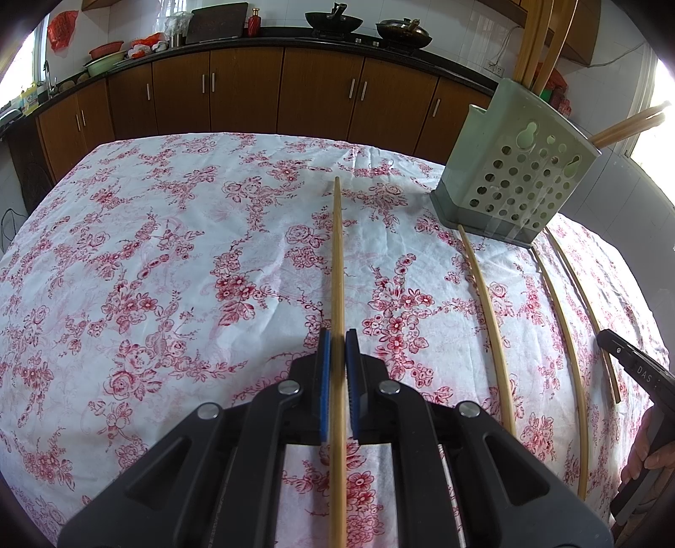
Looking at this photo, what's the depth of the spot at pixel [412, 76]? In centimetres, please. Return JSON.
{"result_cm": 92}
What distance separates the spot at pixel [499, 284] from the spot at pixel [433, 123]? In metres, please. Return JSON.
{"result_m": 1.27}
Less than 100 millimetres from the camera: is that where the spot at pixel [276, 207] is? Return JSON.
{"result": false}
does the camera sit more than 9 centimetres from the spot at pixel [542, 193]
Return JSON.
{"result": true}
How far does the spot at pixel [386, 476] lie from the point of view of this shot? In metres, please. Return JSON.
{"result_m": 0.09}
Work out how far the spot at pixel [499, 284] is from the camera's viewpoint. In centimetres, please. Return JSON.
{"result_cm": 18}
